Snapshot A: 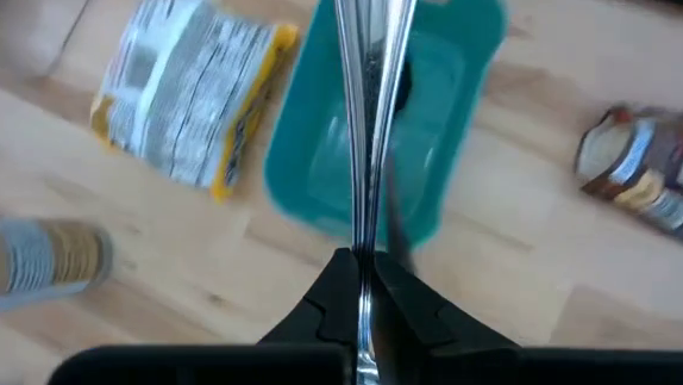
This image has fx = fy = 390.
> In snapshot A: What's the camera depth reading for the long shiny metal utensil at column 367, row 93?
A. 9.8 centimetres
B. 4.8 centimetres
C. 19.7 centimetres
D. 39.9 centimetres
A
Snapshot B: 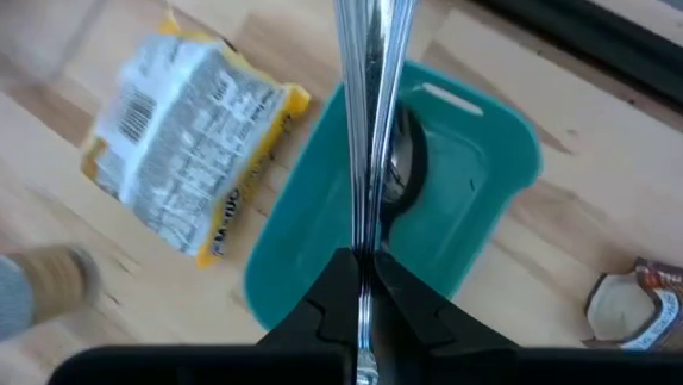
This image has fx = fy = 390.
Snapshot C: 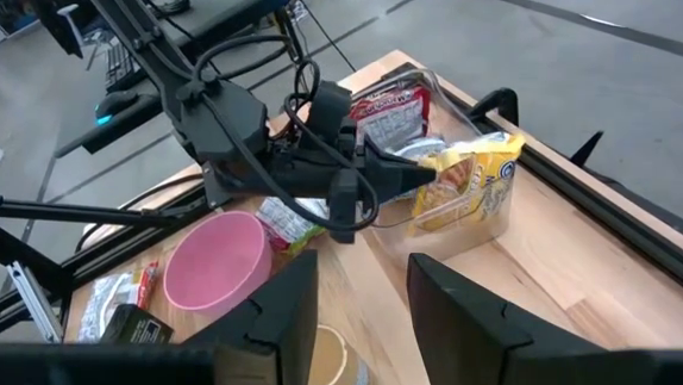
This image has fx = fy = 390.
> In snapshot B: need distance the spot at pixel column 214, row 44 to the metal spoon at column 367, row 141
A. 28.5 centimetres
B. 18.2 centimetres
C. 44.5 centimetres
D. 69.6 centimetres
B
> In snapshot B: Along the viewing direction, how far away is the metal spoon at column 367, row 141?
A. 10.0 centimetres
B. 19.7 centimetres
A
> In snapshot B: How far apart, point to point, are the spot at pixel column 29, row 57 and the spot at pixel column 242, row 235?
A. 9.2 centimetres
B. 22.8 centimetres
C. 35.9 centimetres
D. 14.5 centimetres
B
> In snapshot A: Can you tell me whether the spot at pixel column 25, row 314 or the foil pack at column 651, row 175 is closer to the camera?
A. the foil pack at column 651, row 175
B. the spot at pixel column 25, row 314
A
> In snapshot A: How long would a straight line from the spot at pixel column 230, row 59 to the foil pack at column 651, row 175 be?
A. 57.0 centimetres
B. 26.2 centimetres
B
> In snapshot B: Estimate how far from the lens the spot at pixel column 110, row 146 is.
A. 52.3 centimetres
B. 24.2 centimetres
B
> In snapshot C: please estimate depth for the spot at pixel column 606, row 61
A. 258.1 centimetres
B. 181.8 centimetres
B
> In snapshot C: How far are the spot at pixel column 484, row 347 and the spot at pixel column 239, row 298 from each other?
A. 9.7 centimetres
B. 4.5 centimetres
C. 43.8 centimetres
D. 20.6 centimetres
C
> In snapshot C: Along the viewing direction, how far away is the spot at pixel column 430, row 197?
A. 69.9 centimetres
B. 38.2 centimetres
B
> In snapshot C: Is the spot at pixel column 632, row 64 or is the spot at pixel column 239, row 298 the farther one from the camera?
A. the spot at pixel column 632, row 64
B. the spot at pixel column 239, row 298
A
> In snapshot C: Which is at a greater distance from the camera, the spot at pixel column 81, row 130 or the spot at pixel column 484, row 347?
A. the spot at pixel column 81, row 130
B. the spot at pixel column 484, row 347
A
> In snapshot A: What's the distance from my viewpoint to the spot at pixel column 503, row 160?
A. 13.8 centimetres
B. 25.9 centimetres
B
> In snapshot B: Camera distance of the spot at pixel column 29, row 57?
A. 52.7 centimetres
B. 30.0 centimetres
B
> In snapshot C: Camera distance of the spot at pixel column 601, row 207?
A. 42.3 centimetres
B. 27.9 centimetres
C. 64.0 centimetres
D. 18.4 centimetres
A
